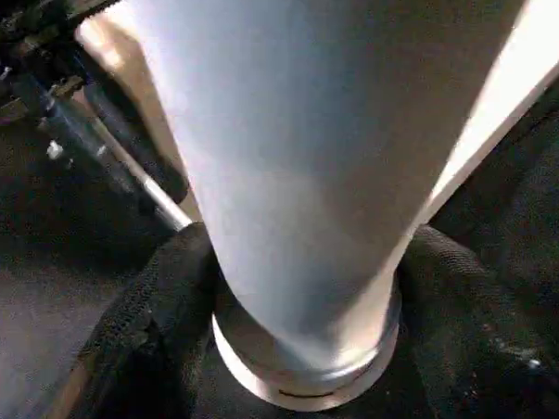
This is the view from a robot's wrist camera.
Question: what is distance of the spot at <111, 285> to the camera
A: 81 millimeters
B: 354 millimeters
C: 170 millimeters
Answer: C: 170 millimeters

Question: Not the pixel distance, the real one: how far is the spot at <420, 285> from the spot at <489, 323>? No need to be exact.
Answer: 18 millimeters

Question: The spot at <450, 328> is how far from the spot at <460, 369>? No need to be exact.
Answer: 8 millimeters

